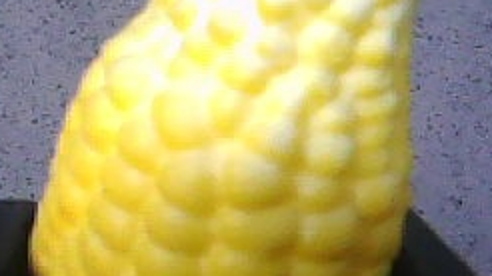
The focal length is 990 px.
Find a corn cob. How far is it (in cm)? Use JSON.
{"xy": [223, 209], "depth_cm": 9.2}
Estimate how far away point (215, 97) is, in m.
0.093
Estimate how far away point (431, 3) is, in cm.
50.0
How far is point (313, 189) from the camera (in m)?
0.093
